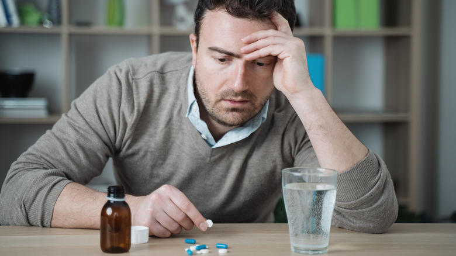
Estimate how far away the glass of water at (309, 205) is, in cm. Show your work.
Endpoints: (309, 167), (309, 254)
Physical size ≈ 16.7 cm
Size in pixels = 254 − 167 = 87 px
Focal length ≈ 490 px
Distance from the camera = focal length × physical size ÷ size in pixels = 490 × 16.7 ÷ 87 = 94.1 cm
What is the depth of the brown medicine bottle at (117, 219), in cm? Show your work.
Endpoints: (116, 185), (115, 253)
Physical size ≈ 12.7 cm
Size in pixels = √((116 − 115)² + (253 − 185)²) = 68 px
Distance from the camera = focal length × physical size ÷ size in pixels = 490 × 12.7 ÷ 68 = 91.5 cm
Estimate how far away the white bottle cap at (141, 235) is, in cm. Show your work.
Endpoints: (139, 226), (139, 244)
Physical size ≈ 3.7 cm
Size in pixels = 244 − 226 = 18 px
Distance from the camera = focal length × physical size ÷ size in pixels = 490 × 3.7 ÷ 18 = 100.7 cm
